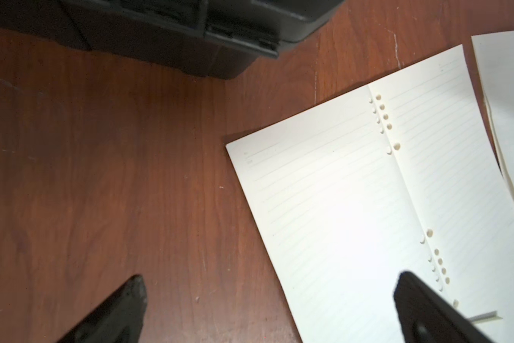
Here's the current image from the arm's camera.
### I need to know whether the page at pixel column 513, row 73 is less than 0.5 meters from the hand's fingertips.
yep

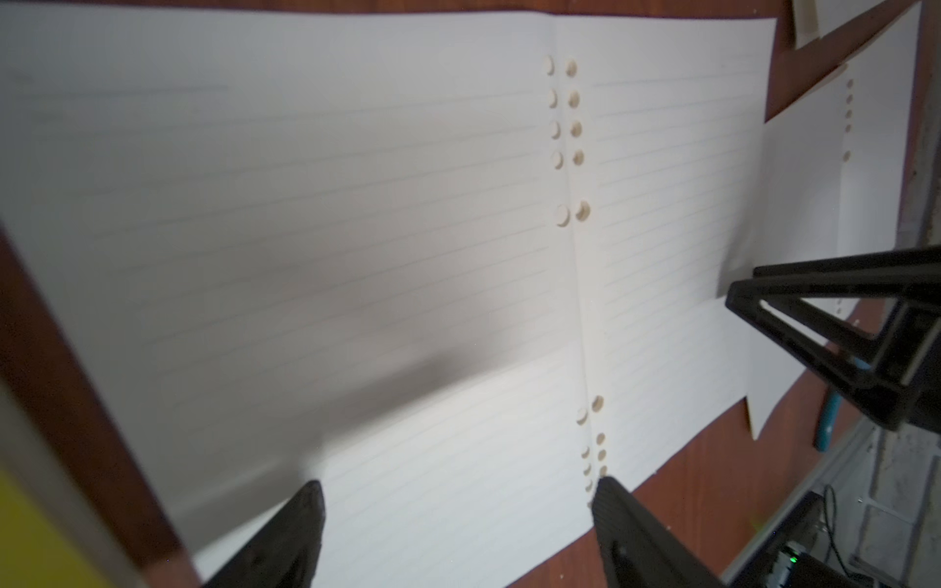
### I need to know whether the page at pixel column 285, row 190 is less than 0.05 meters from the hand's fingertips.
nope

